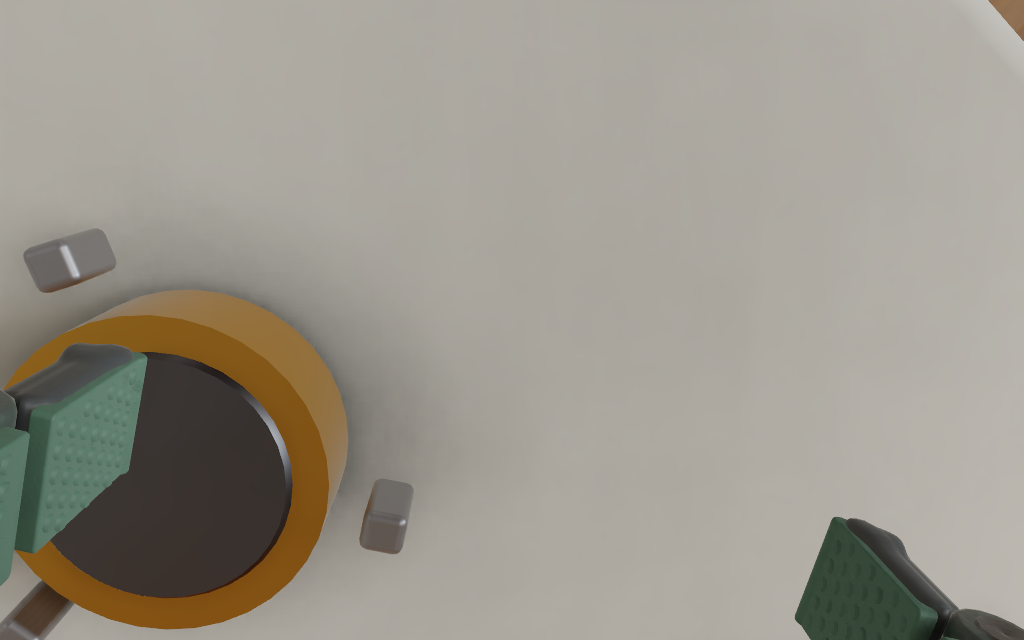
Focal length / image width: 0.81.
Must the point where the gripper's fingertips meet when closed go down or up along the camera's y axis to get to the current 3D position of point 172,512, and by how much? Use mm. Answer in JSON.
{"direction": "down", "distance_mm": 26}

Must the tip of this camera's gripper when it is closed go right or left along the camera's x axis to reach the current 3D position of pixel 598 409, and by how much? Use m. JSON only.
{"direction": "right", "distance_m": 0.037}

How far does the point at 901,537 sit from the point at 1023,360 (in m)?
0.08

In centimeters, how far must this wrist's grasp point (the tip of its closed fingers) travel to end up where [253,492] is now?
12.3

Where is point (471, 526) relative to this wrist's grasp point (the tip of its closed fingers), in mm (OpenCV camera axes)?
(-11, 45, 155)

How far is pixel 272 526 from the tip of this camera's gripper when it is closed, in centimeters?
12.5

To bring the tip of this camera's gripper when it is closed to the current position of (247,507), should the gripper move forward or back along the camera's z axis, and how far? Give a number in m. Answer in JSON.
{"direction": "forward", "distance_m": 0.096}

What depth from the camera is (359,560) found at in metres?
0.32

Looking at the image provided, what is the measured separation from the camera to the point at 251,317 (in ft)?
0.91

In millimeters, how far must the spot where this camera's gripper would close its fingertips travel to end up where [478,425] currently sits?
146

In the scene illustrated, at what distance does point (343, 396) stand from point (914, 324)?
0.21 m

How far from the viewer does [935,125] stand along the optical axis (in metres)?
0.29

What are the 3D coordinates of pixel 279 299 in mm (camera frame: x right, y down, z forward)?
(-83, -7, 299)

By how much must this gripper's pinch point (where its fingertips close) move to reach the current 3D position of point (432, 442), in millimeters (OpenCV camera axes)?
(-25, 11, 146)

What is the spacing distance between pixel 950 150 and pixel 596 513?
0.599 ft

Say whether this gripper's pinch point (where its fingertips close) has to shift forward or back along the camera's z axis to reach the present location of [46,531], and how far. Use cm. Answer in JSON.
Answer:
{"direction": "back", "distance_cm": 3.5}

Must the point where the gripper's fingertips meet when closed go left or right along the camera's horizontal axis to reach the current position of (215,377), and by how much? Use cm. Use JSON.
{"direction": "left", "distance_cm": 8.5}

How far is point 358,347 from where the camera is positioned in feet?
1.00

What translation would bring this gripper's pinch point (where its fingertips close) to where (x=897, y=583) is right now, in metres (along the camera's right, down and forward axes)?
(0.072, 0.012, -0.020)

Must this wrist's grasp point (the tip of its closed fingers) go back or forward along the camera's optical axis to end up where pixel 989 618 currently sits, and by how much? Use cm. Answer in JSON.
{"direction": "back", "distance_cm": 2.8}
